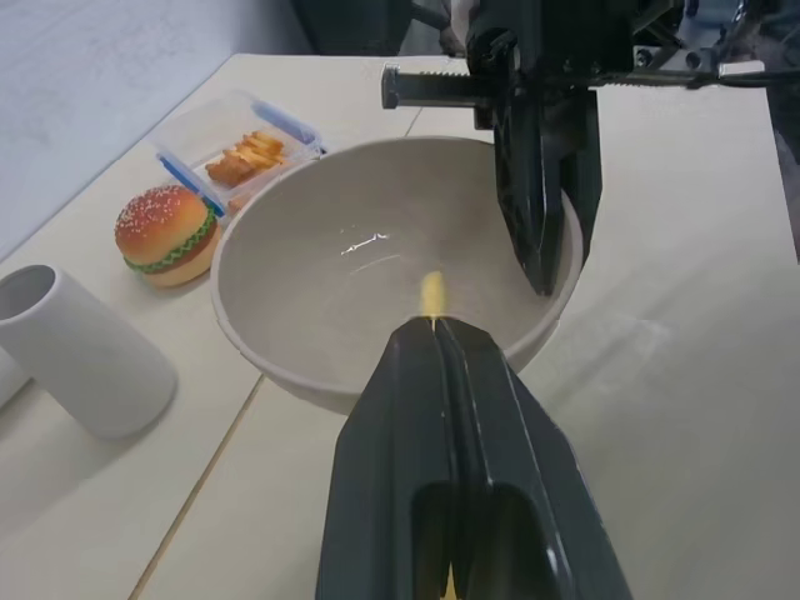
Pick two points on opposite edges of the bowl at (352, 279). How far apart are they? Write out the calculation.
Physical span ≈ 11.9 cm
Opposite edges: (216, 313), (577, 223)
Span in the image = √((577 − 216)² + (313 − 223)²) = 372 px
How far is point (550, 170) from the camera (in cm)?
16.3
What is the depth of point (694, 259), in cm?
37.7
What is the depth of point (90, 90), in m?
0.633
